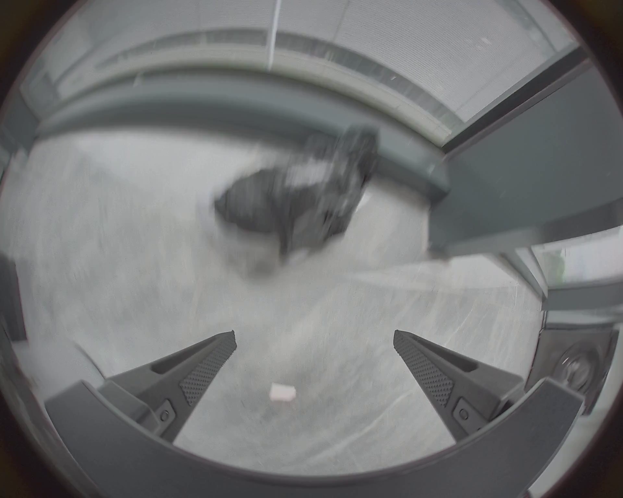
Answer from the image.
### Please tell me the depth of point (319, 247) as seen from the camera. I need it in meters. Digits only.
0.172

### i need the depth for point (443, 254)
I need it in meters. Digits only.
0.223

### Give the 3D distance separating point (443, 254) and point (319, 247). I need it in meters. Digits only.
0.207

